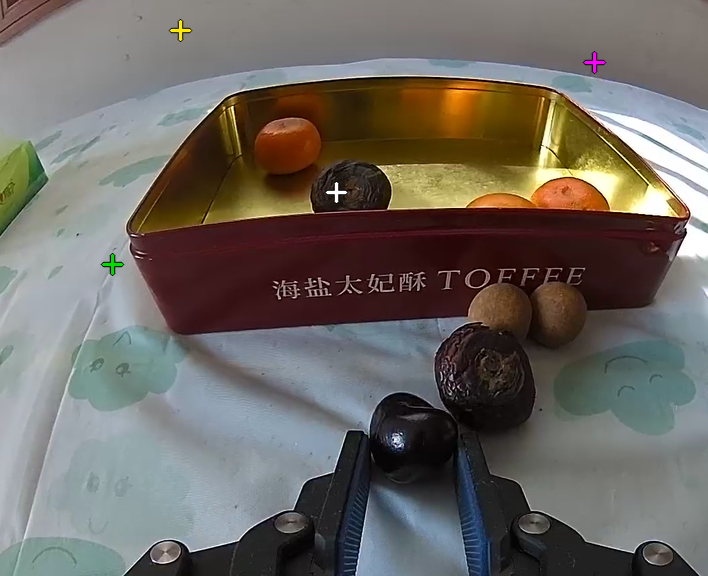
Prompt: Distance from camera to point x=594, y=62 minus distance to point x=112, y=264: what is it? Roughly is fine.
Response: 335 millimeters

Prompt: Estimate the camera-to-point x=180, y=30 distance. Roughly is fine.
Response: 548 millimeters

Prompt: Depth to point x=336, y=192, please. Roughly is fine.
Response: 195 millimeters

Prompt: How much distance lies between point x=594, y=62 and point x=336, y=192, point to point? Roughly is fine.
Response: 640 millimeters

